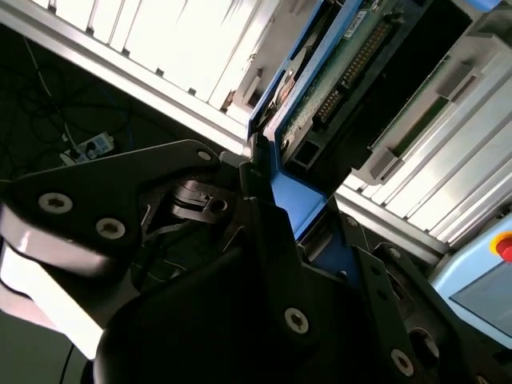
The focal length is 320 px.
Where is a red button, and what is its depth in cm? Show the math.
Pixel: (504, 247)
Edges: (504, 238), (504, 260)
Span in the image = 260 - 238 = 22 px
Real span: about 2.6 cm
Depth = focal length * real span / span in the image = 320 * 2.6 / 22 = 37.8 cm
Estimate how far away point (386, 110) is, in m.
0.119
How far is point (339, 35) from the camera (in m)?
0.138
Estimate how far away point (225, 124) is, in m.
0.370
